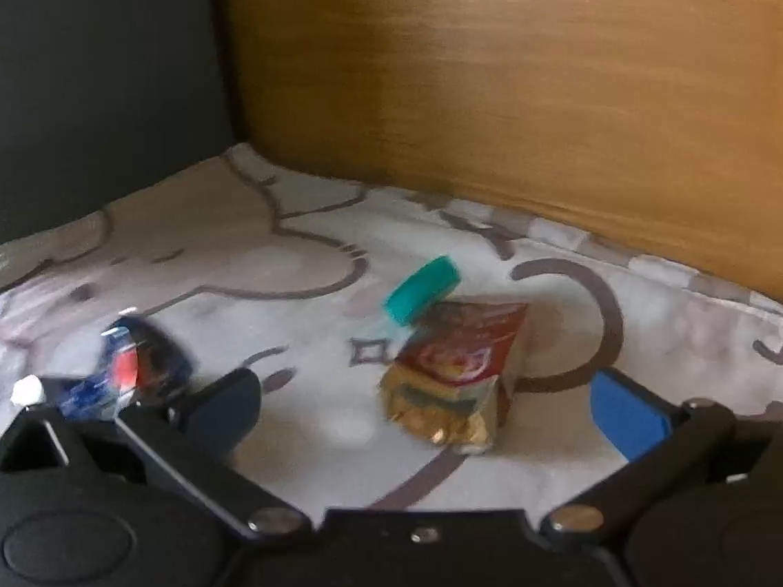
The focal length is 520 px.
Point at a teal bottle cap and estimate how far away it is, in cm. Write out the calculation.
Location: (436, 279)
Endpoints: (389, 316), (454, 265)
Apparent size = √((454 - 389)² + (316 - 265)²) = 83 px
Physical size ≈ 4.6 cm
Distance = focal length · physical size / apparent size = 520 · 4.6 / 83 = 28.8 cm
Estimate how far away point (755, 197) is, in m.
0.248
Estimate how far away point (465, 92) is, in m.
0.366
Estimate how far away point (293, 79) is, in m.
0.502
